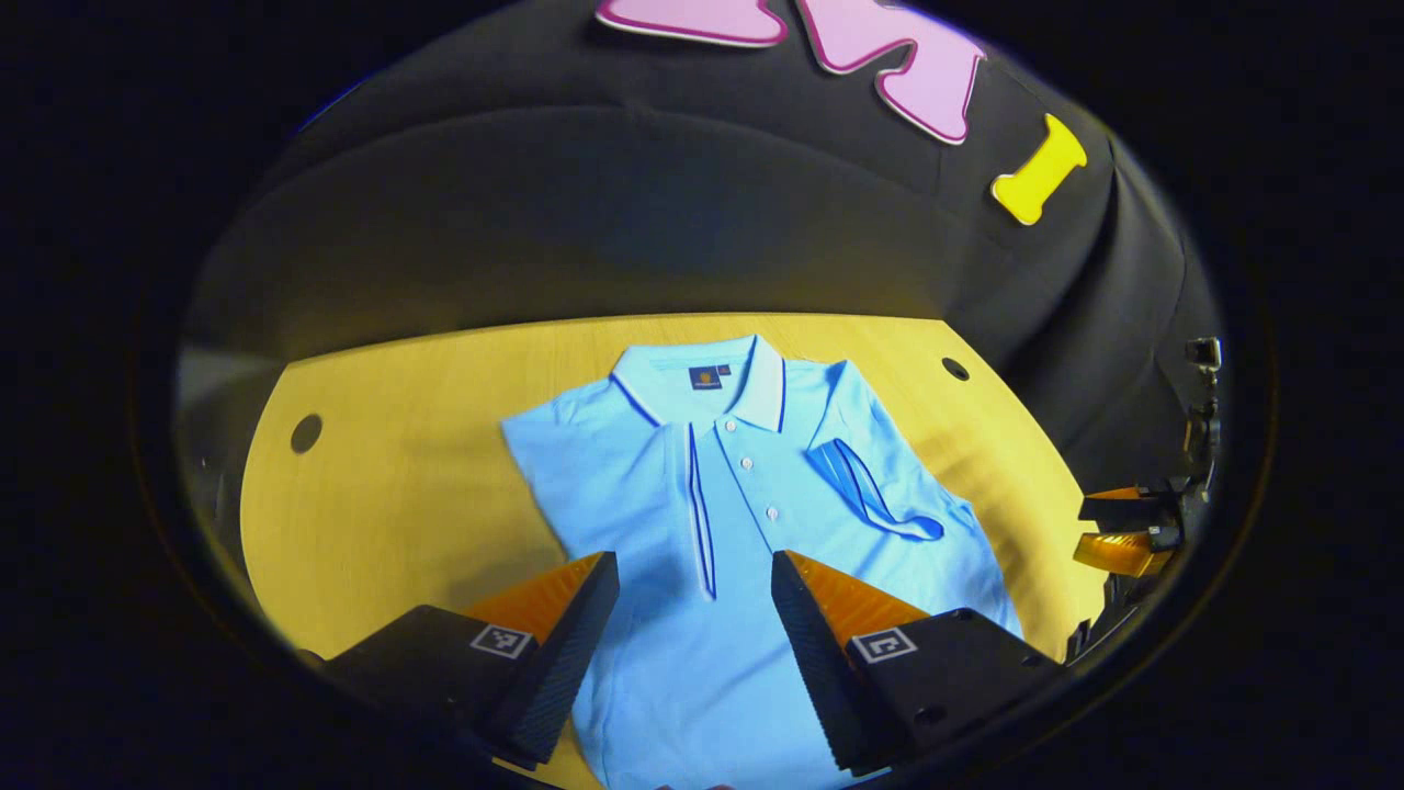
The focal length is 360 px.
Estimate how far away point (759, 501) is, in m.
0.246
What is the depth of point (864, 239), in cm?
31.9
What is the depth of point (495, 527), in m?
0.193
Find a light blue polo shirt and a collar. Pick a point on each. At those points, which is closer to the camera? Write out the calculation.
Light blue polo shirt: at (728, 456), depth ≈ 27.0 cm
Collar: at (758, 407), depth ≈ 31.4 cm
Depths: 27.0 < 31.4
Closer to the camera: light blue polo shirt
